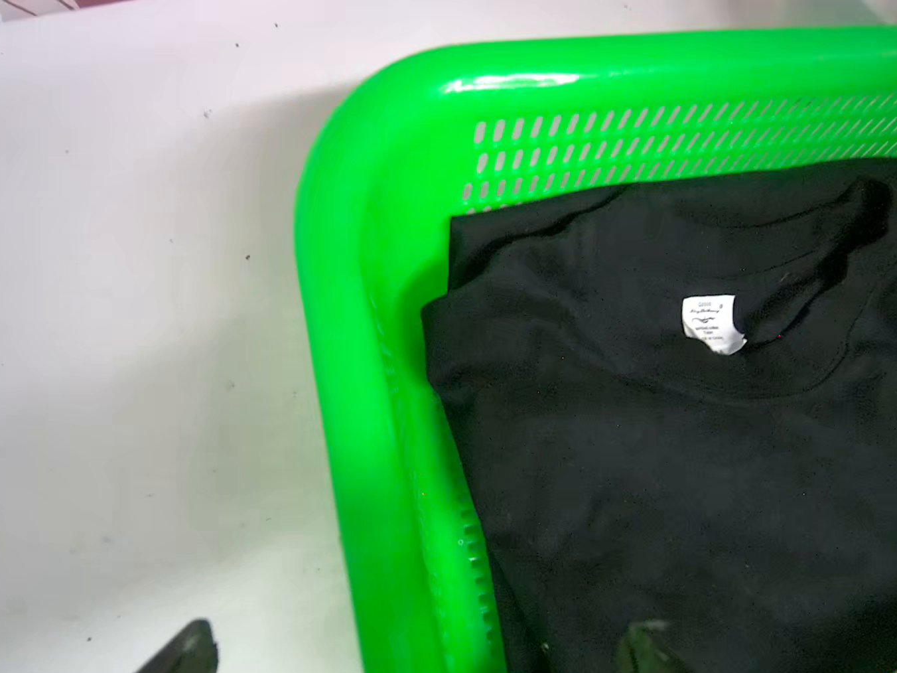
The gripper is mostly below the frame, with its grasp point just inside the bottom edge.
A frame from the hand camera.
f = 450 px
How far ahead of your fingertips is the black t-shirt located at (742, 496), counting only the way the gripper faces?
A. 9 cm
B. 22 cm
C. 14 cm
Answer: A.
Sideways and up-down adjustment to point the claw at the green basket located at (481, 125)?
A. right by 2 cm, down by 10 cm
B. right by 2 cm, up by 10 cm
Answer: B.
What's the sideways correction so the jaws line up with the black t-shirt?
A. right by 13 cm
B. left by 13 cm
Answer: A.
